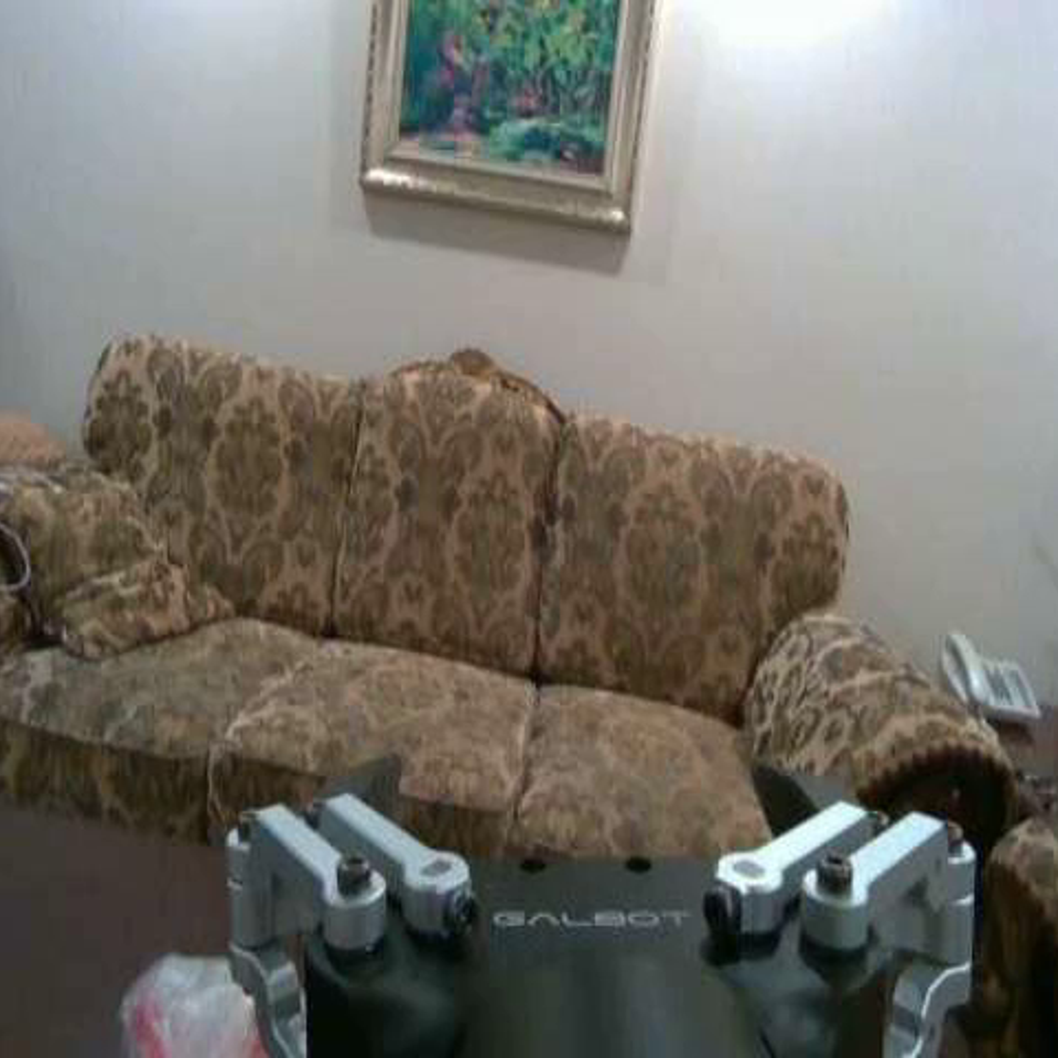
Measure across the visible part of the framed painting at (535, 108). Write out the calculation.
True span ≈ 79.6 cm
Edges: (366, 96), (641, 116)
Span in the image = √((641 − 366)² + (116 − 96)²) = 276 px
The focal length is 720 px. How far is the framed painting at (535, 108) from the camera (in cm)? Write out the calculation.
Distance from the camera = focal length × true span / span in the image = 720 × 79.6 / 276 = 207.7 cm
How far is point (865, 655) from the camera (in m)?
1.508
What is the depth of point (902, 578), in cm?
213.9
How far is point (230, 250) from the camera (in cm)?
218.3
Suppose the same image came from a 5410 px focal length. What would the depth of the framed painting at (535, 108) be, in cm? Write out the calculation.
Distance from the camera = focal length × true span / span in the image = 5410 × 79.6 / 276 = 1560.3 cm
